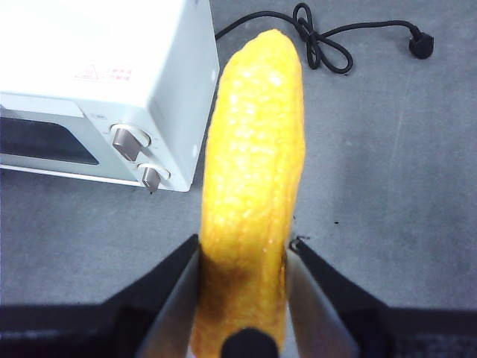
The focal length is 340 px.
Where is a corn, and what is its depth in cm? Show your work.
Position in the image: (256, 142)
Edges: (203, 191), (295, 198)
Size in the image = √((295 − 203)² + (198 − 191)²) = 92 px
True size ≈ 3.1 cm
Depth = focal length × true size ÷ size in the image = 340 × 3.1 ÷ 92 = 11.5 cm
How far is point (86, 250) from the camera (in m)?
0.425
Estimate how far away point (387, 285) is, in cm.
39.2
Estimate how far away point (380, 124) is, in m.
0.485
